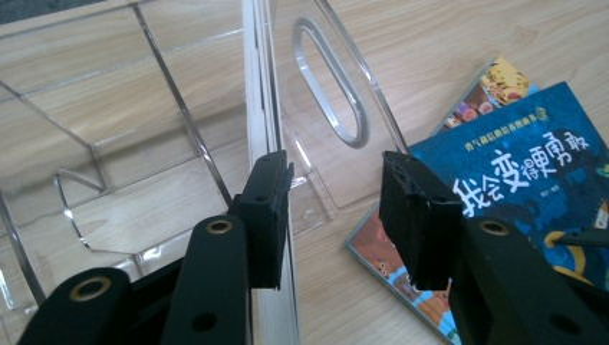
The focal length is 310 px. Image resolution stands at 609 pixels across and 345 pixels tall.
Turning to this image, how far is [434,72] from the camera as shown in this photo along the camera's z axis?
33.5cm

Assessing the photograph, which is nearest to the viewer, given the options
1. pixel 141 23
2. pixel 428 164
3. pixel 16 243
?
pixel 16 243

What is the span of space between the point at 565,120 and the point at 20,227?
49.4cm

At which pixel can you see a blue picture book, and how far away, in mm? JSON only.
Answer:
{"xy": [530, 166], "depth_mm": 292}

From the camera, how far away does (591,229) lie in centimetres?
25.2

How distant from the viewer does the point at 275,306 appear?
0.122m

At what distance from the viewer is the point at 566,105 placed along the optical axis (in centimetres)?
31.9

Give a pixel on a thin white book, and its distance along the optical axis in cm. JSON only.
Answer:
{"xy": [260, 86], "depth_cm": 14.8}

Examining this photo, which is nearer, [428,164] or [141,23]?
[141,23]

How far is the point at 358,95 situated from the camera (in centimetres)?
15.4

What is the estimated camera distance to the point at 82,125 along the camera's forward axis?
0.258 m

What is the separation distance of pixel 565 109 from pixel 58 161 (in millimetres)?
474

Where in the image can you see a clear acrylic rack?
(144, 144)

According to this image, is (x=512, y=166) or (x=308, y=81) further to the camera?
(x=512, y=166)

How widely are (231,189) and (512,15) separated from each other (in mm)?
393

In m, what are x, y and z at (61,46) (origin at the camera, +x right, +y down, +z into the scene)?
(-0.126, -0.065, 0.160)

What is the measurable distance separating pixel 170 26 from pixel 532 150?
0.325 metres

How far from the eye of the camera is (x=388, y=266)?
0.253 m

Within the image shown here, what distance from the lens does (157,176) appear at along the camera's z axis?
25.8 cm

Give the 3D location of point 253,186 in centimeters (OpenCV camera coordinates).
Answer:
(-1.4, 0.4, 8.5)
